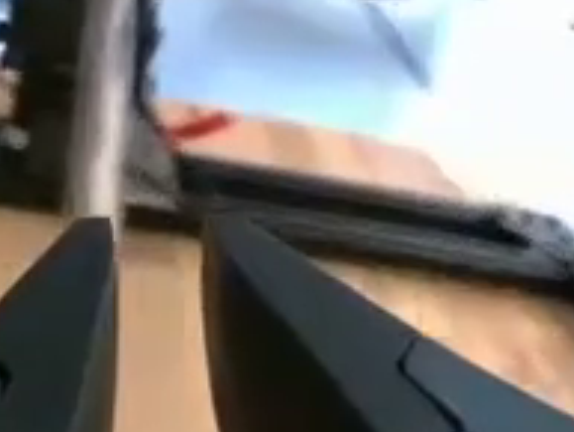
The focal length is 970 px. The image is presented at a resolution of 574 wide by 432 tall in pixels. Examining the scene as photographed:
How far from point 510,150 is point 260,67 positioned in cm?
73.4

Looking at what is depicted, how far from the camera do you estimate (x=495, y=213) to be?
2.344 feet

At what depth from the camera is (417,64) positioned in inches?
127.44

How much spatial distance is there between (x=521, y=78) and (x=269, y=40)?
0.940m

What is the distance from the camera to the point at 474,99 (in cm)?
313.7

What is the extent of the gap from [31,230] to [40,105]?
0.244 ft

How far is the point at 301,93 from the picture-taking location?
2.768 meters

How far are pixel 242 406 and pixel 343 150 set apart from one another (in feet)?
2.151

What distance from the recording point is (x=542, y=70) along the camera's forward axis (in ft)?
11.809

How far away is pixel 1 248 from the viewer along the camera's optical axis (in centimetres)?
53.3

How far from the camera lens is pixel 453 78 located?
3232 millimetres

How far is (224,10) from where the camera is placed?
10.199ft

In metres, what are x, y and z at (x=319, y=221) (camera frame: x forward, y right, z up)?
(0.643, 0.018, -0.002)

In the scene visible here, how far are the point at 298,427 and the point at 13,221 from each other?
503 millimetres

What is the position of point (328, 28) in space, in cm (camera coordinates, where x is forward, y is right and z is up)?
(327.3, 13.0, 62.8)

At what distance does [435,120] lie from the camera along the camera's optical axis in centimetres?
290.8

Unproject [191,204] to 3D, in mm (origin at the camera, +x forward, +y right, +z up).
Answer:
(604, -60, 8)
